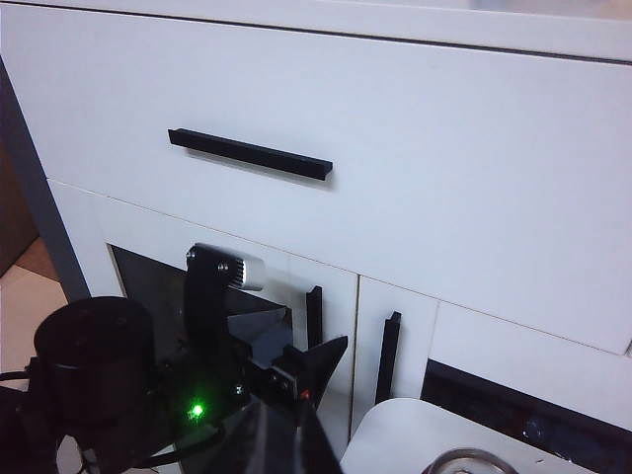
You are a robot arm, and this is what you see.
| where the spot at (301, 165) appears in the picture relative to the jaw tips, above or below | above |
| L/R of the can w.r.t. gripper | right |
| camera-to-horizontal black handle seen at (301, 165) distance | 0.339 meters |
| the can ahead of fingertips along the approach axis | 0.164 meters |
